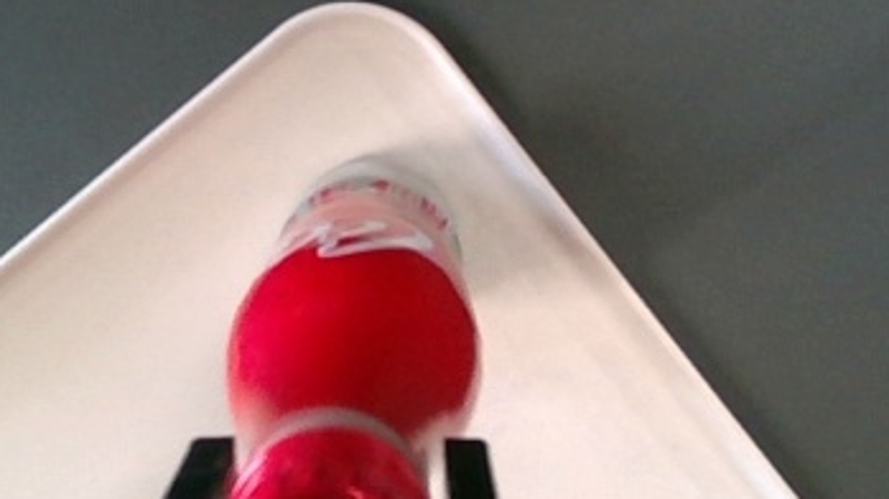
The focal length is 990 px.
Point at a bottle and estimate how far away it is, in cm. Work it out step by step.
Pixel: (350, 347)
Endpoints: (233, 418), (452, 424)
Span in pixels = √((452 − 233)² + (424 − 418)²) = 219 px
Real span ≈ 3.5 cm
Depth = focal length × real span / span in pixels = 990 × 3.5 / 219 = 15.8 cm
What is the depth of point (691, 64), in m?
0.304
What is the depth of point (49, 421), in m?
0.318
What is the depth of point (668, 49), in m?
0.305
